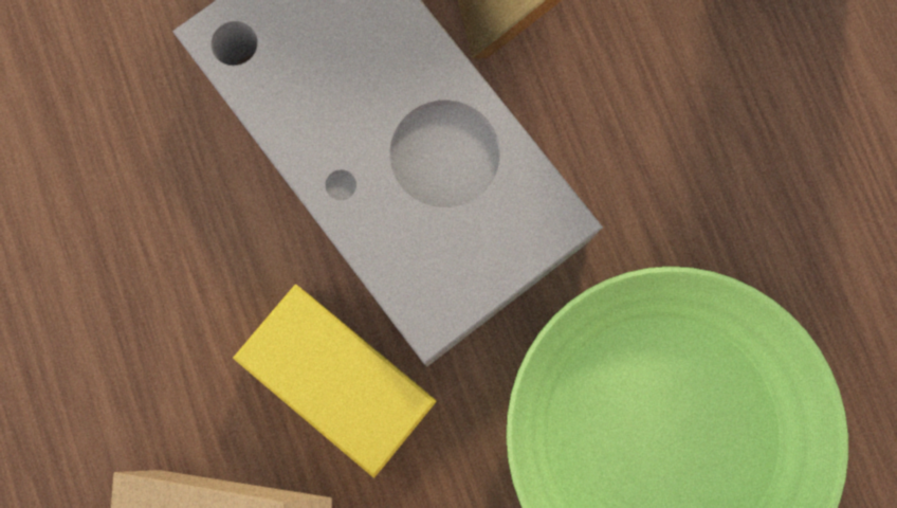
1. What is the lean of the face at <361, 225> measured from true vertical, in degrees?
90 deg
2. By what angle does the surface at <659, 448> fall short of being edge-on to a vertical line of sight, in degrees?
90 deg
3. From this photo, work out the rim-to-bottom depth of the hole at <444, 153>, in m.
0.005 m
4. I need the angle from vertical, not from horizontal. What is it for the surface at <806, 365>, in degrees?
35 deg
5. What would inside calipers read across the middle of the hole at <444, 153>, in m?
0.031 m
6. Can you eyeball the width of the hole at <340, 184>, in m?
0.009 m
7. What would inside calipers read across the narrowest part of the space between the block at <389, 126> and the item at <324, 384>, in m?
0.006 m
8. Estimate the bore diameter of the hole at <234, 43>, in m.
0.013 m
